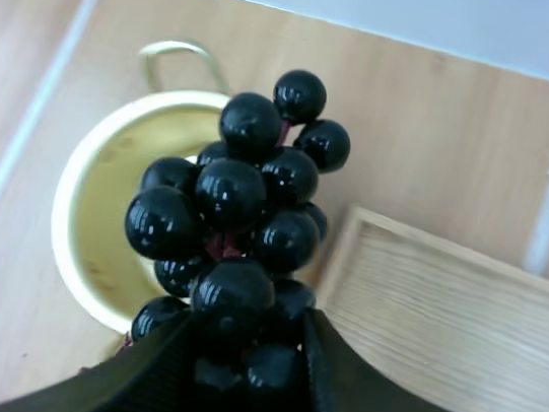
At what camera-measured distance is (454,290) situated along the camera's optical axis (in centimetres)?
25.7

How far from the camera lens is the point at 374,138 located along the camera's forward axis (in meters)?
0.303

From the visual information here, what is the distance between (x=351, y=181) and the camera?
0.300m

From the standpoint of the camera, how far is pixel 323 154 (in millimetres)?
152

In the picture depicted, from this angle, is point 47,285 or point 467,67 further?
point 47,285

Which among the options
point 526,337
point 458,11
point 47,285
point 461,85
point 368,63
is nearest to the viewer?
point 526,337

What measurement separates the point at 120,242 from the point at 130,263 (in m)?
0.019

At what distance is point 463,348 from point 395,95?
19.2 cm

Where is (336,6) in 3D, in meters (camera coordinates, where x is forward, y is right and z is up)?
(0.329, 0.052, 0.166)

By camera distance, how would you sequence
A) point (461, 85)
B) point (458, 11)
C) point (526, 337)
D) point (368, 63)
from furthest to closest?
point (368, 63) → point (461, 85) → point (458, 11) → point (526, 337)

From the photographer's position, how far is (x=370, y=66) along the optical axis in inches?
12.47

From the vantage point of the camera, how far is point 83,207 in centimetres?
28.0

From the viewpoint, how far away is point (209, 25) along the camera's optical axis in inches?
14.21

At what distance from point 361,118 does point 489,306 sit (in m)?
0.166

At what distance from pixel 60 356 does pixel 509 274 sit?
1.125ft

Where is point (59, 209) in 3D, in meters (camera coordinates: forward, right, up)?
(0.271, -0.144, -0.003)

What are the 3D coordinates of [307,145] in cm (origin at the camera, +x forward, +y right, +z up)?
(15.2, 1.3, 2.3)

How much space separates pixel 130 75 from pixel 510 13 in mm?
310

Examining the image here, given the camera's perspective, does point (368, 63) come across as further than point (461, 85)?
Yes

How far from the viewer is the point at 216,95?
0.260 metres

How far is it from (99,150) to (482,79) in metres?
0.284

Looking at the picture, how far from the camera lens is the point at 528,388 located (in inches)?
9.25
